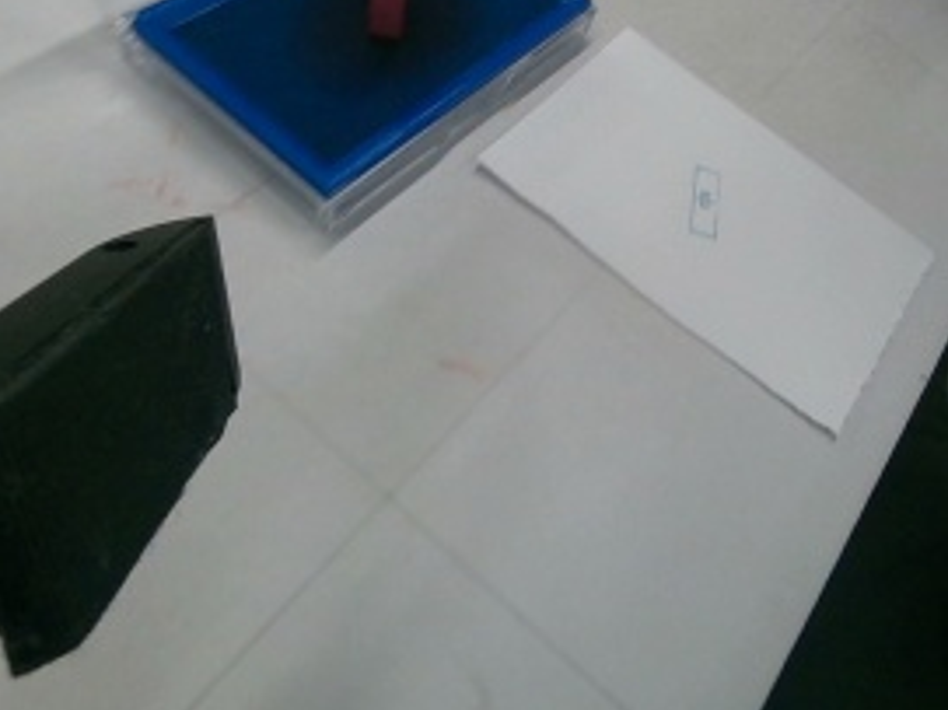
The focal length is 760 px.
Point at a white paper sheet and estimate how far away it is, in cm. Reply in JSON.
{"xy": [771, 260], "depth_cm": 26.4}
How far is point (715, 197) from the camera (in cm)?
27.1
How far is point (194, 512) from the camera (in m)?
0.18
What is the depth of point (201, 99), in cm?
21.9
